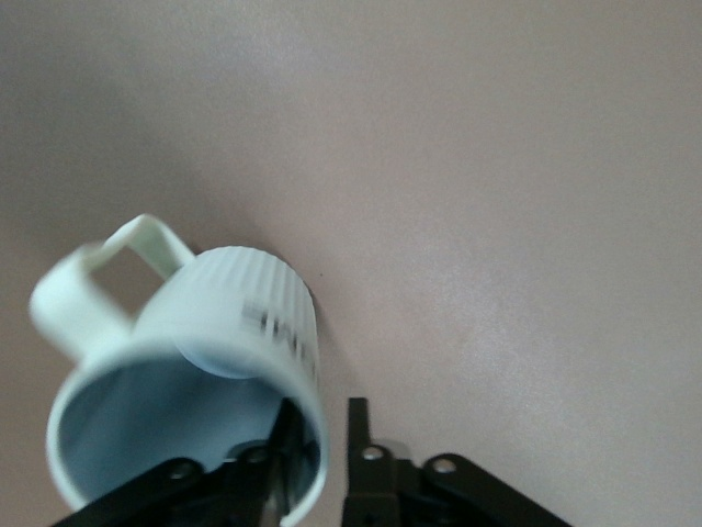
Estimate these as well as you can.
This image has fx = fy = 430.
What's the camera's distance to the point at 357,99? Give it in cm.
22.1 cm
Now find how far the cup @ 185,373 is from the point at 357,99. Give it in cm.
16.0 cm
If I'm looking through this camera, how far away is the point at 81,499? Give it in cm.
12.2 cm
